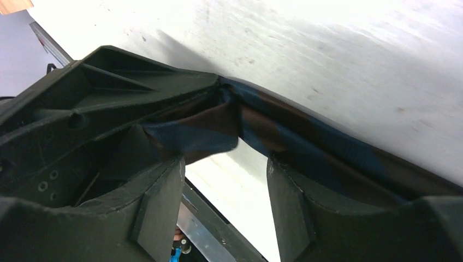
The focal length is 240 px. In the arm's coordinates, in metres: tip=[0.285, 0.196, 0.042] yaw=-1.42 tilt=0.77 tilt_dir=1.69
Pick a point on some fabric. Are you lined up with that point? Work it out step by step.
Fabric: pixel (196, 131)
Where the gripper would land, going straight down: (246, 141)
Error right in the picture ≈ -0.018 m
Error up in the picture ≈ 0.018 m
Picture right, in the arm's axes = (cos(yaw), sin(yaw)) = (cos(-1.42), sin(-1.42)) = (0.150, -0.989)
Picture up, in the arm's axes = (-sin(yaw), cos(yaw)) = (0.989, 0.150)
Move = error right * picture right + error up * picture up = -0.018 * (0.150, -0.989) + 0.018 * (0.989, 0.150) = (0.015, 0.021) m
Goal = tip + move = (0.285, 0.196) + (0.015, 0.021) = (0.300, 0.217) m
Length of the move = sqrt(0.015^2 + 0.021^2) = 0.026 m
Lined up (within 0.02 m)? 0.026 >= 0.02, so no
